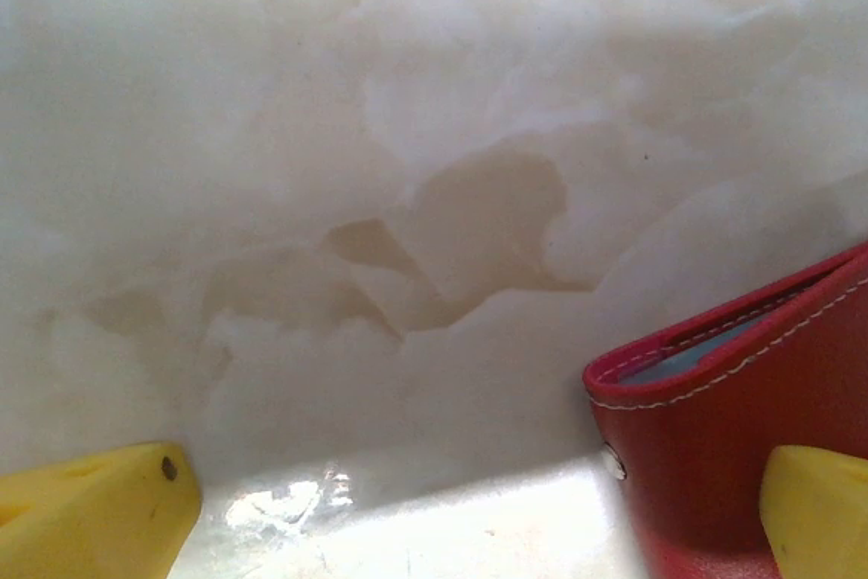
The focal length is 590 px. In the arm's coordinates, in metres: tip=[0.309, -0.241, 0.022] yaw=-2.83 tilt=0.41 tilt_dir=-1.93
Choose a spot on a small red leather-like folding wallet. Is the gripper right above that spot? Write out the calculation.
Small red leather-like folding wallet: at (774, 402)
Going straight down, the gripper lands at: (457, 446)
Gap right in the picture ≈ 0.047 m
Gap up in the picture ≈ 0.011 m
Picture right, in the arm's axes = (cos(yaw), sin(yaw)) = (cos(-2.83), sin(-2.83)) = (-0.952, -0.307)
Picture up, in the arm's axes = (-sin(yaw), cos(yaw)) = (0.307, -0.952)
Move = gap right × picture right + gap up × picture up = 0.047 × (-0.952, -0.307) + 0.011 × (0.307, -0.952) = (-0.041, -0.025) m
Target = tip + move = (0.309, -0.241) + (-0.041, -0.025) = (0.268, -0.266) m
Distance to move = √((-0.041)² + (-0.025)²) = 0.048 m
Lined up (within 0.02 m)? 0.048 ≥ 0.02, so no
